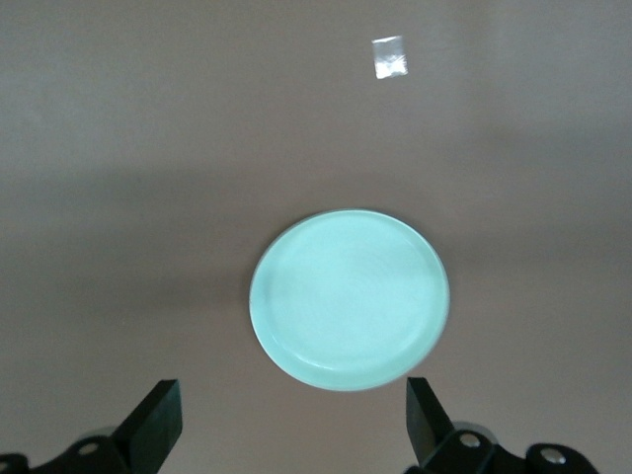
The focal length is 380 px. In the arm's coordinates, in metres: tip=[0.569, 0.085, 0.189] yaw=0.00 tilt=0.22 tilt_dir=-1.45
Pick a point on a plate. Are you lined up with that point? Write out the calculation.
Plate: at (350, 291)
Going straight down, the gripper lands at: (301, 244)
Gap right in the picture ≈ 0.045 m
Gap up in the picture ≈ -0.050 m
Picture right, in the arm's axes = (cos(yaw), sin(yaw)) = (cos(0.00), sin(0.00)) = (1.000, 0.000)
Picture up, in the arm's axes = (-sin(yaw), cos(yaw)) = (0.000, 1.000)
Move = gap right · picture right + gap up · picture up = 0.045 · (1.000, 0.000) + (-0.050) · (0.000, 1.000) = (0.045, -0.050) m
Goal = tip + move = (0.569, 0.085) + (0.045, -0.050) = (0.614, 0.035) m
Length of the move = √(0.045² + (-0.050)²) = 0.067 m
Lined up (within 0.02 m)? 0.067 ≥ 0.02, so no
